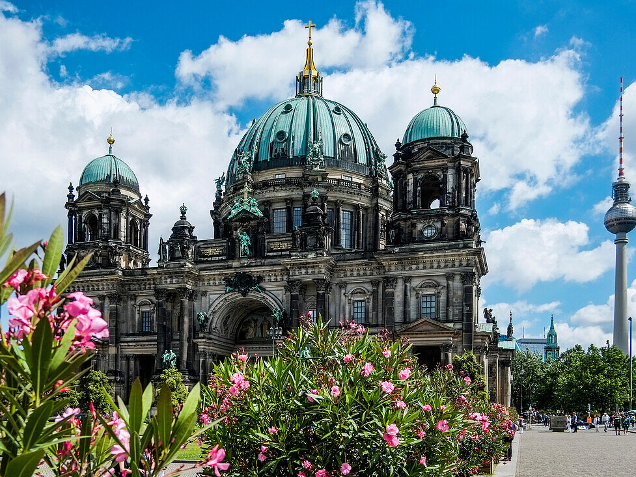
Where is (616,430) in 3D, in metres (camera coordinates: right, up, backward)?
(25.00, -16.07, -56.18)

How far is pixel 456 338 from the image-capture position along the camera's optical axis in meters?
51.3

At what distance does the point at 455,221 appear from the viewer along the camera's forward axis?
2126 inches

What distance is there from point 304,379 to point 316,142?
58513 mm

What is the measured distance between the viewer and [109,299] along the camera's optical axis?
6310 centimetres

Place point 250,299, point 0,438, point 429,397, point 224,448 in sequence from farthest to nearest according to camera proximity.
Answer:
point 250,299, point 429,397, point 224,448, point 0,438

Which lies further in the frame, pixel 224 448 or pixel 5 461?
pixel 224 448

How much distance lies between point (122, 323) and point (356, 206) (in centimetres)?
2499

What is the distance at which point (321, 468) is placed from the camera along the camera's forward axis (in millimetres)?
11587

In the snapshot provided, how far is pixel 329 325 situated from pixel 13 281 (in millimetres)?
51091

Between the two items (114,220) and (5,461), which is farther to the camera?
(114,220)

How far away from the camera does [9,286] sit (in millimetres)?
4756

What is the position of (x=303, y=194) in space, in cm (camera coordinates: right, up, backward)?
(-146, 427, -6636)

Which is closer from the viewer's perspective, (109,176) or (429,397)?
(429,397)

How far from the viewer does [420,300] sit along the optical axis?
176 ft

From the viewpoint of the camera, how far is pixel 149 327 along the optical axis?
6265 cm

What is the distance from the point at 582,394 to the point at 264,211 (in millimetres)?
42637

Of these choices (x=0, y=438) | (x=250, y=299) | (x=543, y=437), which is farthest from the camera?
(x=250, y=299)

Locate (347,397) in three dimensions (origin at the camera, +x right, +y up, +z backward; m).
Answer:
(0.52, -2.74, -11.66)

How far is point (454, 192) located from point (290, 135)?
73.3ft

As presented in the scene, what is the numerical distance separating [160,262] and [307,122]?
21401 millimetres

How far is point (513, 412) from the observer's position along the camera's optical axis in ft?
172

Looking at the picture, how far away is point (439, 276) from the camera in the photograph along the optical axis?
53189 millimetres
